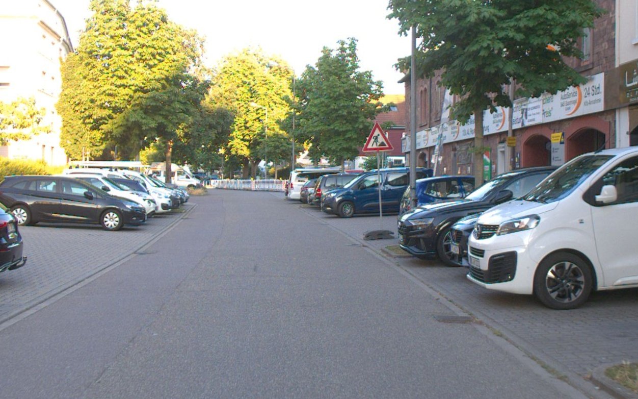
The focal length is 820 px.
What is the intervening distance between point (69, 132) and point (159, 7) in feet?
107

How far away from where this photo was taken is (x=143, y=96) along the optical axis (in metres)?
35.7

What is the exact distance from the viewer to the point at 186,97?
38.0 m

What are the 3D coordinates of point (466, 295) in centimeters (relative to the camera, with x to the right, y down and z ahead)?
(201, 124, 1131)

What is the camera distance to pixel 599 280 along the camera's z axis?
10.2m

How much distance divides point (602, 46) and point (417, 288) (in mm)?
14108

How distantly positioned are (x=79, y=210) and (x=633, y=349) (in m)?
19.4

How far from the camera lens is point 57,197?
2402 centimetres

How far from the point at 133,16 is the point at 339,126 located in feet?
38.0

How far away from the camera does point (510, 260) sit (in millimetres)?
10098

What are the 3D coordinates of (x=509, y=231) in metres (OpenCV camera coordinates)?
(2.34, 0.38, 10.17)

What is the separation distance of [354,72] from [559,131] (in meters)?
17.1

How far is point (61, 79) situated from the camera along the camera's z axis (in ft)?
249

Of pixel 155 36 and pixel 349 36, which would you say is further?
pixel 349 36

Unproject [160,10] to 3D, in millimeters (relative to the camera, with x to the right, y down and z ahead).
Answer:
(-7183, -8118, 36912)

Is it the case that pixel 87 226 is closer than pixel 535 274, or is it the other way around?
pixel 535 274

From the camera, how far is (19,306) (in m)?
10.3

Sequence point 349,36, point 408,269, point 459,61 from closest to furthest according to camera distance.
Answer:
1. point 408,269
2. point 459,61
3. point 349,36

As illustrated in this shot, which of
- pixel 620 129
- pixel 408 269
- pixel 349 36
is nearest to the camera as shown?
pixel 408 269

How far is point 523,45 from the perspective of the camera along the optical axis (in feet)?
59.6

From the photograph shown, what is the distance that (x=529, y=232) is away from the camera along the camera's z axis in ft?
32.9

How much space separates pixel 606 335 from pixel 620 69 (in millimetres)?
14810
